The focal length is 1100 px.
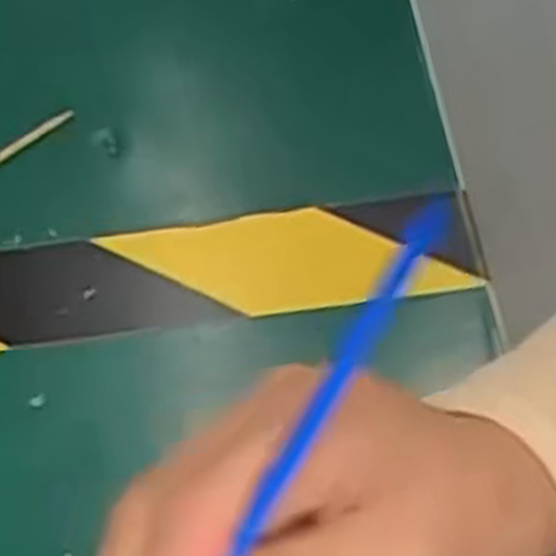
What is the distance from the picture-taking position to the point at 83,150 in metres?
0.394

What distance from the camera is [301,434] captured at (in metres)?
0.208

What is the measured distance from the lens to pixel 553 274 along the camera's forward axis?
1.371m

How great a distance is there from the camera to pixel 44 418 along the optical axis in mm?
340

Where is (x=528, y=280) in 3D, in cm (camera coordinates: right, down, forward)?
(31.0, 0.3, 136.5)

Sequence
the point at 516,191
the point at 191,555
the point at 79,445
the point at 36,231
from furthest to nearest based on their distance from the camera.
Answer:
the point at 516,191, the point at 36,231, the point at 79,445, the point at 191,555

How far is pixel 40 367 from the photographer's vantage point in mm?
347

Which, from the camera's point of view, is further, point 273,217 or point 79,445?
point 273,217

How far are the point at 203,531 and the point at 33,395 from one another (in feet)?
0.491

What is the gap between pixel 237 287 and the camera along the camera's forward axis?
0.396 meters

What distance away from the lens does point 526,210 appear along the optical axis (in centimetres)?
136.7

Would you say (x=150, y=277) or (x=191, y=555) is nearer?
(x=191, y=555)

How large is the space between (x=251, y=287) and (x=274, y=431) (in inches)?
7.18

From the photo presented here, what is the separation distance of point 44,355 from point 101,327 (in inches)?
0.80

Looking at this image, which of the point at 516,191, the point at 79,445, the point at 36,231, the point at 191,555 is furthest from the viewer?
the point at 516,191

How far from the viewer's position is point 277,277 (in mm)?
395

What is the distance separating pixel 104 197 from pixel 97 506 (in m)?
0.116

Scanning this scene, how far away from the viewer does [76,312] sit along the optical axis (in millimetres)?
360

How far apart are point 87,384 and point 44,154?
9.3cm

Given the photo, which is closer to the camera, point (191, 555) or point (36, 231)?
point (191, 555)

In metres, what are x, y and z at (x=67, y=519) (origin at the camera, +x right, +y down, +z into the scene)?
(-0.062, 0.071, 0.322)

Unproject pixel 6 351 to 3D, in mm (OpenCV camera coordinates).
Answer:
(-87, 23, 350)

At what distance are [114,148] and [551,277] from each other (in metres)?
1.051
